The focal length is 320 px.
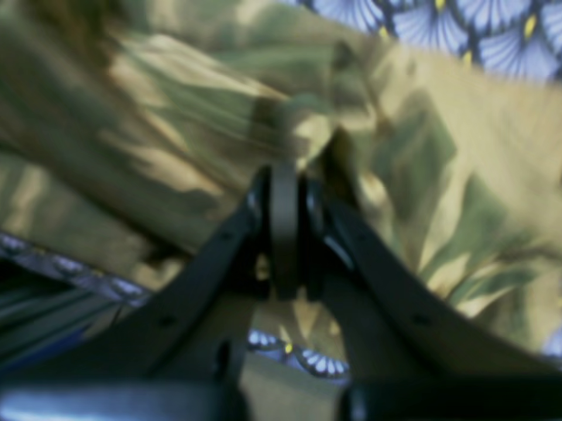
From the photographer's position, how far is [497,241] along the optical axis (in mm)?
133

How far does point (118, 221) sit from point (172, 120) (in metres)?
0.063

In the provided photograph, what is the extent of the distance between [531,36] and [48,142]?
23.7 centimetres

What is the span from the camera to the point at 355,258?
0.075 m

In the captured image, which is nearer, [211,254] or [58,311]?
[211,254]

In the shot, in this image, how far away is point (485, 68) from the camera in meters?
0.139

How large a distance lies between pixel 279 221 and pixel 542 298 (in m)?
0.138

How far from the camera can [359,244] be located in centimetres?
8.0

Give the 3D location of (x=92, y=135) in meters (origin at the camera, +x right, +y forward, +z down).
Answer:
(-0.095, 0.167, -0.038)

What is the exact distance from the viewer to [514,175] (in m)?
0.129

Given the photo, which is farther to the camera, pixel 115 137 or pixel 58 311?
pixel 58 311

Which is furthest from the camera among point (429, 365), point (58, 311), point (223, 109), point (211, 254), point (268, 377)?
point (58, 311)

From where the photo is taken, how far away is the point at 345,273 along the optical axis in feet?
0.264

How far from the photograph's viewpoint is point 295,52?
13.8cm

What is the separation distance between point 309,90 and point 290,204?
0.068m

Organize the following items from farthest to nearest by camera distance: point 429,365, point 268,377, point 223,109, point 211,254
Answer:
point 268,377 > point 223,109 > point 211,254 > point 429,365

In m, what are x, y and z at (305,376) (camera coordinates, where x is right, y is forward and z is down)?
(0.014, 0.176, 0.092)

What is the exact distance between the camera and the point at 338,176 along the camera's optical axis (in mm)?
140

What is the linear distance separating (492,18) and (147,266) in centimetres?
20.2

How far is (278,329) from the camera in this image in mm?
166

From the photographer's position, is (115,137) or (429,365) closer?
(429,365)

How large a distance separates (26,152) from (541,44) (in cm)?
26.0

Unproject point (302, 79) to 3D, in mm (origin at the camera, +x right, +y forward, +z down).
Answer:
(10, 138, -56)
